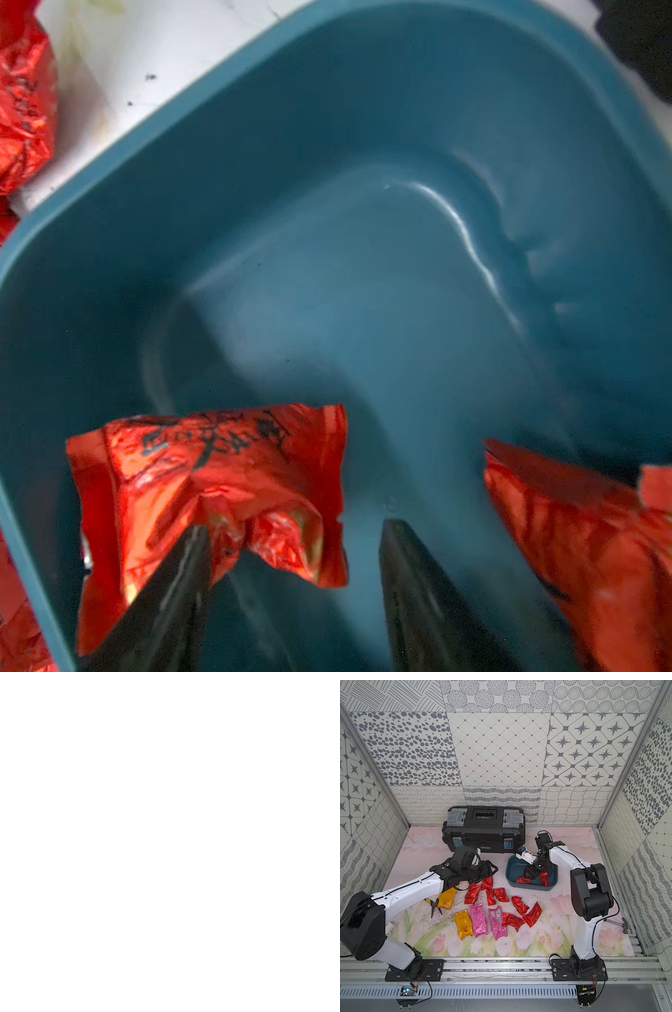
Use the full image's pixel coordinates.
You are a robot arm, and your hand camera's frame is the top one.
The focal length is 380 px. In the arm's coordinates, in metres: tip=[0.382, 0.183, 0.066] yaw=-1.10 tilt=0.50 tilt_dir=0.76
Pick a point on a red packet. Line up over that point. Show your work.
Red packet: pixel (219, 483)
Where the gripper would land: (299, 520)
Gap right in the image ~ -0.021 m
Gap up in the image ~ 0.011 m
Image right, in the arm's axes = (cos(yaw), sin(yaw)) = (cos(-1.10), sin(-1.10)) = (0.454, -0.891)
Image up, in the arm's axes = (-sin(yaw), cos(yaw)) = (0.891, 0.454)
Move = gap right * image right + gap up * image up = -0.021 * (0.454, -0.891) + 0.011 * (0.891, 0.454) = (0.000, 0.024) m
New position = tip + move = (0.382, 0.183) + (0.000, 0.024) = (0.382, 0.207) m
Length of the move = sqrt(0.000**2 + 0.024**2) = 0.024 m
Lined up before moving (within 0.02 m)? 0.024 >= 0.02, so no
